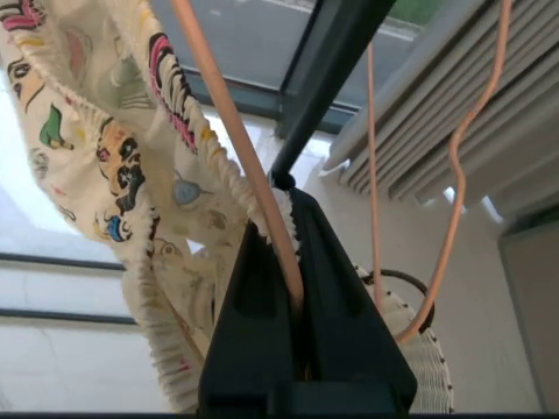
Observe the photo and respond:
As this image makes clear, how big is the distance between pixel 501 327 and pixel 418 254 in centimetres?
36.5

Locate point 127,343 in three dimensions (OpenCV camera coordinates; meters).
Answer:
(-0.398, 0.353, 0.961)

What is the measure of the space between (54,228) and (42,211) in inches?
2.49

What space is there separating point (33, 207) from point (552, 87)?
136.3 cm

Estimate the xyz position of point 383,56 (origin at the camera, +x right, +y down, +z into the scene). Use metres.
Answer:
(0.315, -0.466, 1.170)

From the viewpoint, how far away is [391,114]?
3.493 feet

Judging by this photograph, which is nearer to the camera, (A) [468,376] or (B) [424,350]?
(B) [424,350]

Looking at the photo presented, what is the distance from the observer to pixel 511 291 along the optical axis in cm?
139.4

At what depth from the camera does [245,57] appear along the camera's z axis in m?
1.222

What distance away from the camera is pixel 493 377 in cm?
124.1

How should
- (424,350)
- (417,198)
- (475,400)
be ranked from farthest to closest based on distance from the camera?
1. (417,198)
2. (475,400)
3. (424,350)

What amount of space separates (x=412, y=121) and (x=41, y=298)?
1096 mm

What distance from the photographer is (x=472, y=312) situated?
1312 mm

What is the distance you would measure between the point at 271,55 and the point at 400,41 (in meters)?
0.384

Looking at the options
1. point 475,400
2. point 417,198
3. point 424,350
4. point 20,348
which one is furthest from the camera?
point 417,198

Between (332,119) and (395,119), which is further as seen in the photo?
(332,119)

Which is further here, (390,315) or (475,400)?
(475,400)

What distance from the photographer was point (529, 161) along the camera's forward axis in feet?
3.999

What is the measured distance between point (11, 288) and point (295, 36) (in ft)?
3.488

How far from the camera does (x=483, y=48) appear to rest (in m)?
0.841

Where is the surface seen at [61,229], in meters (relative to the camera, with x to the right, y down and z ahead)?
(-0.612, 0.057, 1.014)

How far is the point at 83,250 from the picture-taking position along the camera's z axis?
3.318 ft

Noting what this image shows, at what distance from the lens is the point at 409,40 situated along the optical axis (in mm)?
1095
